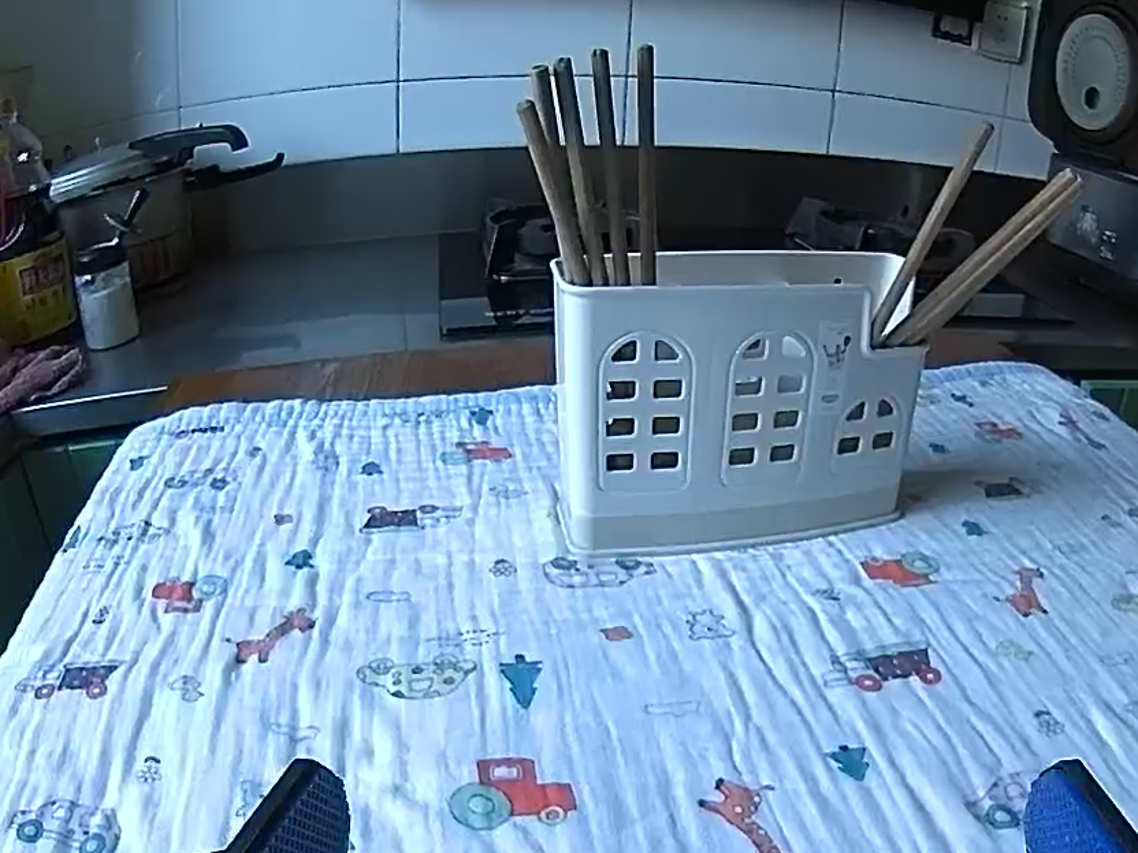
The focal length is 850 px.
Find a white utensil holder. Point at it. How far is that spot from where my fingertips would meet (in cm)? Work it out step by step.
Where the fingertips would meet: at (687, 751), depth ~ 13.1 cm
White utensil holder: at (728, 402), depth ~ 40.6 cm
Forward = object depth - fingertip depth = 40.6 - 13.1 = 27.5 cm
Right of the fingertips ~ 1.9 cm
Down from the fingertips ~ -9.7 cm
Total distance = sqrt(forward**2 + right**2 + down**2) = sqrt(27.5**2 + 1.9**2 + (-9.7)**2) = 29.2 cm
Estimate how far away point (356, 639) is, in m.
0.368
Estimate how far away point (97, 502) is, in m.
0.450
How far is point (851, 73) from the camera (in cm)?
116.8
